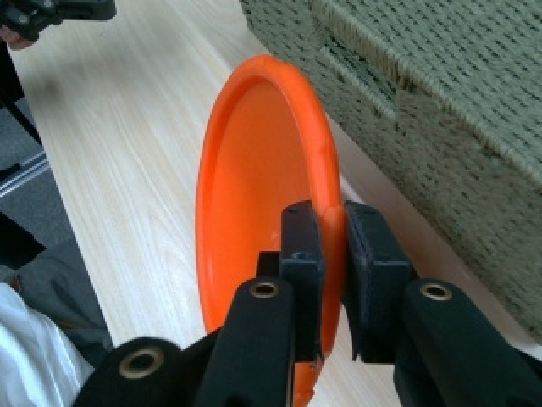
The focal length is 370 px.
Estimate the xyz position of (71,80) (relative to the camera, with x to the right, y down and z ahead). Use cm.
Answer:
(-22.7, -14.0, 43.1)

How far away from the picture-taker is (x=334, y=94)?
0.286 meters

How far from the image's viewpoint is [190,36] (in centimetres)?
41.1

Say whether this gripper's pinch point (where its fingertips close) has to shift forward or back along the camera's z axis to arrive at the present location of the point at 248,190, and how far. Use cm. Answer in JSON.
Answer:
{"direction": "forward", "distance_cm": 10.5}

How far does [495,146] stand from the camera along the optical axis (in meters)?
0.153

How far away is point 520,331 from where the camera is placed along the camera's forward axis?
8.77 inches

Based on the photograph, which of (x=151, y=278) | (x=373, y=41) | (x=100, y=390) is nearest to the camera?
(x=100, y=390)

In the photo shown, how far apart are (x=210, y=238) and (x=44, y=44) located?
0.399 m

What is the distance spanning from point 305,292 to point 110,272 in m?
0.286

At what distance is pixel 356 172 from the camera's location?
0.970ft

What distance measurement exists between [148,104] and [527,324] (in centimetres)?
37.4

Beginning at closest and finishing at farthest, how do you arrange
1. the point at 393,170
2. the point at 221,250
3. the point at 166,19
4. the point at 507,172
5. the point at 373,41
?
the point at 507,172 → the point at 373,41 → the point at 221,250 → the point at 393,170 → the point at 166,19

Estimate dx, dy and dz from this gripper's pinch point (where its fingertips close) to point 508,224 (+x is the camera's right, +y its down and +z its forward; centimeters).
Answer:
(10.3, 0.4, 6.3)

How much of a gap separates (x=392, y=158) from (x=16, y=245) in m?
0.567

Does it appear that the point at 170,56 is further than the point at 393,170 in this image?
Yes

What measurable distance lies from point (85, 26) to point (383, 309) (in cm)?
52.8

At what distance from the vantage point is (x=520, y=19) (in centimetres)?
30.8

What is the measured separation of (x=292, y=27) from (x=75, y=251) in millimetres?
350

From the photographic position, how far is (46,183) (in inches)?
53.13

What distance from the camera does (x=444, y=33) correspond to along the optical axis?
0.323 meters

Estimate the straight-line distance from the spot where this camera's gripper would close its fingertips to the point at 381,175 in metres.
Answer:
0.194

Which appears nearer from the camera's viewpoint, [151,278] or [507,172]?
[507,172]

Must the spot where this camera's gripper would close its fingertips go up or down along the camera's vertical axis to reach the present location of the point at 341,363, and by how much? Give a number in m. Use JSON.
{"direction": "down", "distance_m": 0.101}

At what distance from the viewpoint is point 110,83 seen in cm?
41.3

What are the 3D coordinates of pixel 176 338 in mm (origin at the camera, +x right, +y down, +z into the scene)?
(-70, 101, 281)

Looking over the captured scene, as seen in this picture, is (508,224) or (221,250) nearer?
(508,224)

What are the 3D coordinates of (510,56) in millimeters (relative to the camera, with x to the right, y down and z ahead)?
(202, -123, 297)
